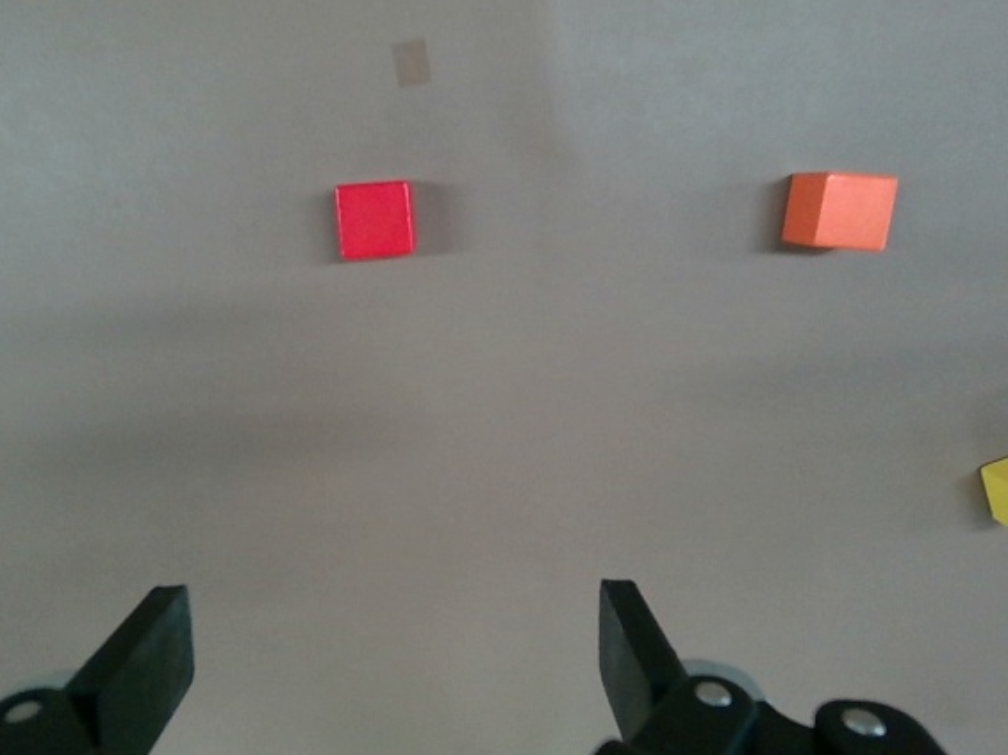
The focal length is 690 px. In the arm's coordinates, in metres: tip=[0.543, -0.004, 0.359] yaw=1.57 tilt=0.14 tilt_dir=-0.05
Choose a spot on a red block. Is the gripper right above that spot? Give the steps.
Red block: pixel (375, 211)
Spot straight below the gripper: (431, 310)
Gap right in the image: about -0.034 m
Gap up in the image: about 0.075 m
Image right, in the arm's axes = (cos(yaw), sin(yaw)) = (cos(1.57), sin(1.57)) = (0.001, 1.000)
Image up, in the arm's axes = (-sin(yaw), cos(yaw)) = (-1.000, 0.001)
Move = gap right * image right + gap up * image up = -0.034 * (0.001, 1.000) + 0.075 * (-1.000, 0.001) = (-0.075, -0.034) m
New position = tip + move = (0.543, -0.004) + (-0.075, -0.034) = (0.468, -0.038) m
Distance to move = sqrt((-0.075)^2 + (-0.034)^2) = 0.082 m
Lined up (within 0.02 m)? 0.082 >= 0.02, so no
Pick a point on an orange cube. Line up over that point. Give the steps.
Orange cube: pixel (835, 209)
Spot straight below the gripper: (431, 310)
Gap right in the image: about 0.271 m
Gap up in the image: about 0.071 m
Image right, in the arm's axes = (cos(yaw), sin(yaw)) = (cos(1.57), sin(1.57)) = (0.001, 1.000)
Image up, in the arm's axes = (-sin(yaw), cos(yaw)) = (-1.000, 0.001)
Move = gap right * image right + gap up * image up = 0.271 * (0.001, 1.000) + 0.071 * (-1.000, 0.001) = (-0.071, 0.271) m
New position = tip + move = (0.543, -0.004) + (-0.071, 0.271) = (0.472, 0.267) m
Distance to move = sqrt((-0.071)^2 + 0.271^2) = 0.280 m
Lined up before the move (within 0.02 m)? 0.280 >= 0.02, so no
